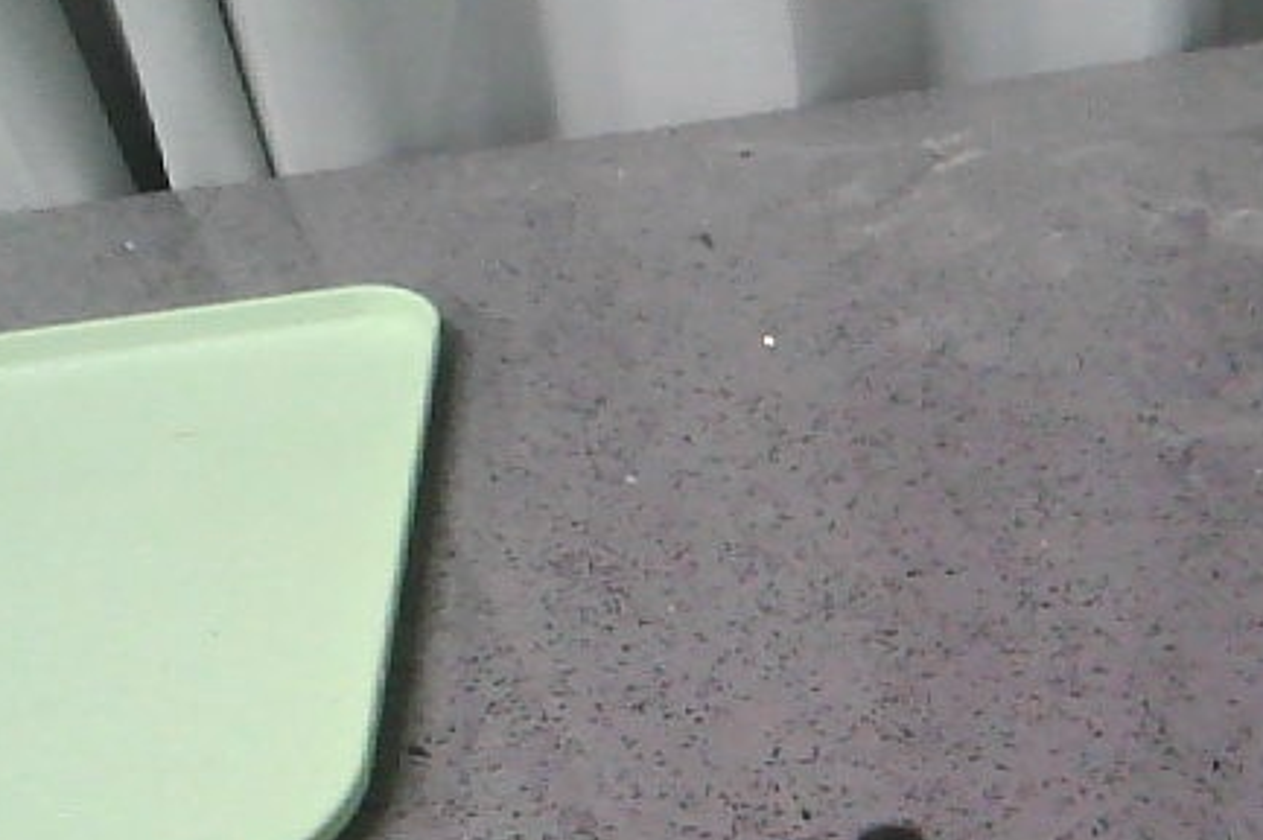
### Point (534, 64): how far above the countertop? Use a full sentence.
Relative to the countertop, the height of point (534, 64) is 27 mm.

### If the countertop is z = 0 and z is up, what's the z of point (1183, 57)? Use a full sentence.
Point (1183, 57) is 0 mm above the countertop.

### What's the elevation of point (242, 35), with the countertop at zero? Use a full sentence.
Measured up from the countertop, point (242, 35) is at 56 mm.

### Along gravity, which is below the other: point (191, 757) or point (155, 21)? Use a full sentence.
The one that's lower is point (191, 757).

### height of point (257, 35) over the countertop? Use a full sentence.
Measured up from the countertop, point (257, 35) is at 56 mm.

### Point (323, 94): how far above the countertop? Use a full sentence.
Relative to the countertop, the height of point (323, 94) is 28 mm.

